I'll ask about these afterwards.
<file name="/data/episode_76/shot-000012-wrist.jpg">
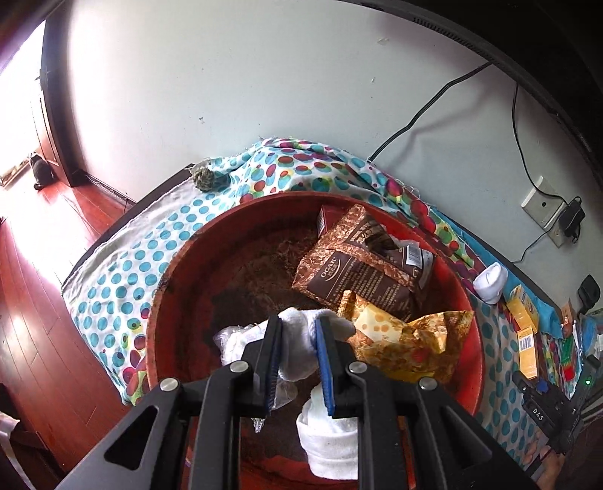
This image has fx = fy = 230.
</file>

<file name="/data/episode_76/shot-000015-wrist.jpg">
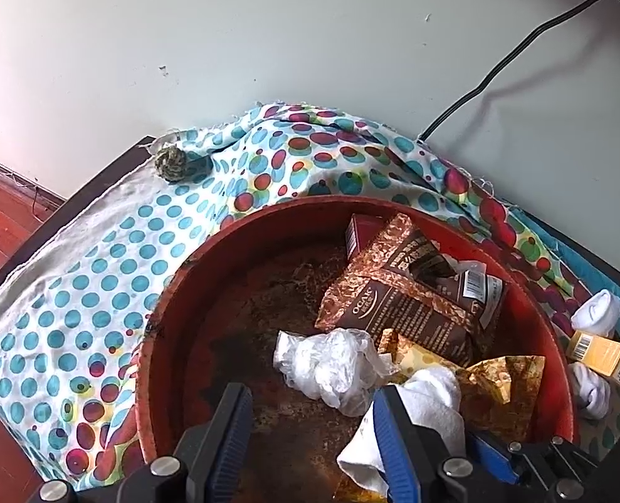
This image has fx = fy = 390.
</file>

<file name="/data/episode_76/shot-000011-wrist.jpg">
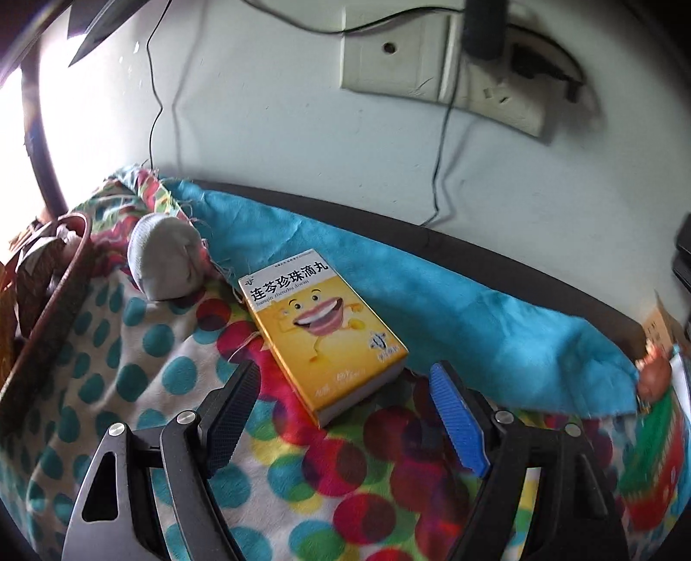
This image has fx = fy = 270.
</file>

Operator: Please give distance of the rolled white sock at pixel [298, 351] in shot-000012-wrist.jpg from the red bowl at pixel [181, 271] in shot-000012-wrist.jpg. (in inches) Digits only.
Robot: 4.9
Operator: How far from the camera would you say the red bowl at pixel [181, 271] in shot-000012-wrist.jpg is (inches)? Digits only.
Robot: 7.1
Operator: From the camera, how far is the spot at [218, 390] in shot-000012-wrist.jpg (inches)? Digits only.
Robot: 2.5
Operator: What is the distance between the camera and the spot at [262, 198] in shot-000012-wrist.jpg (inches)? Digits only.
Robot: 9.6
